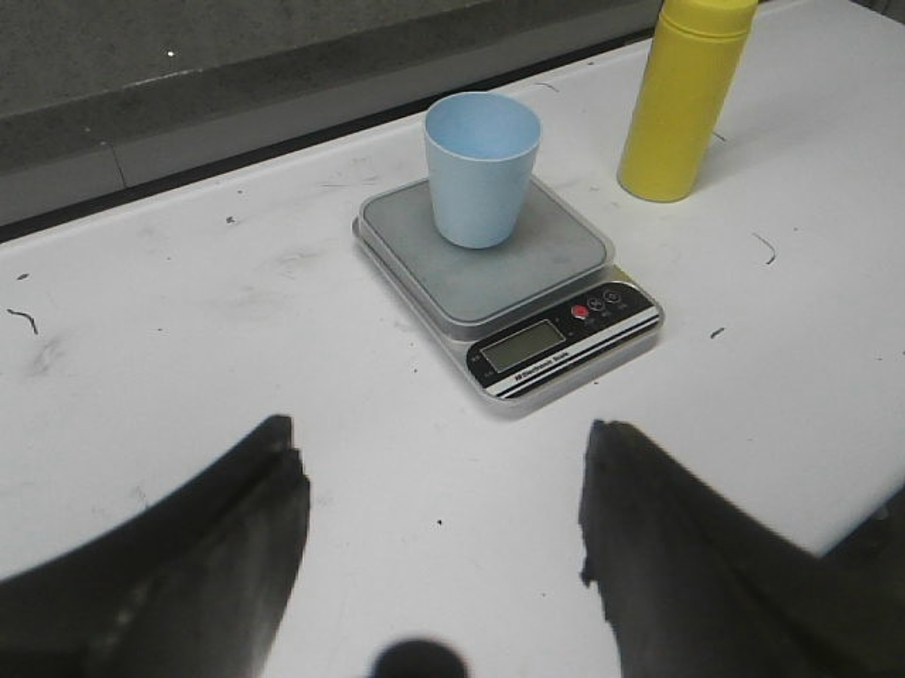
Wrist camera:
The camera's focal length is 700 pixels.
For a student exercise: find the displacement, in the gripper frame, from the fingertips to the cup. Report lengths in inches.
right by 1.0 inches; up by 0.7 inches; forward by 14.9 inches

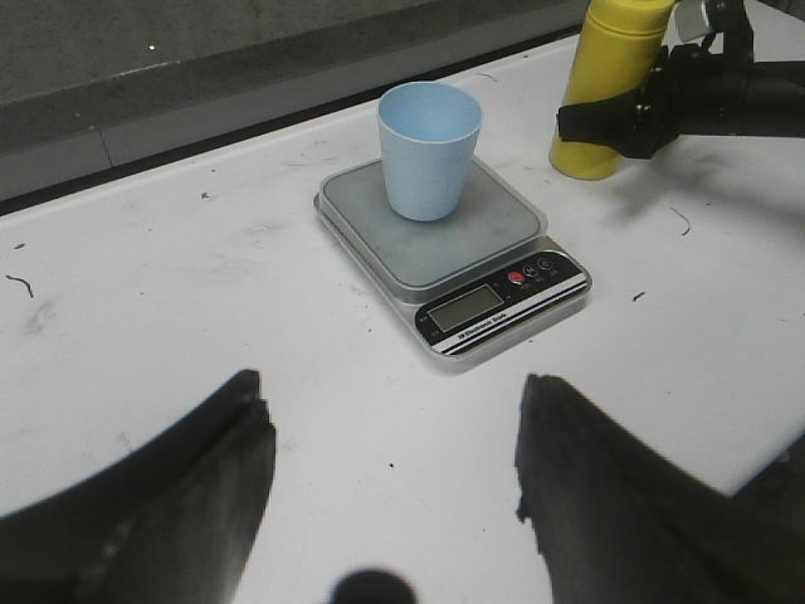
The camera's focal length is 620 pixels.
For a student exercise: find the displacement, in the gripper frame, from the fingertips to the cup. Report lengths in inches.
right by 1.0 inches; up by 0.7 inches; forward by 14.9 inches

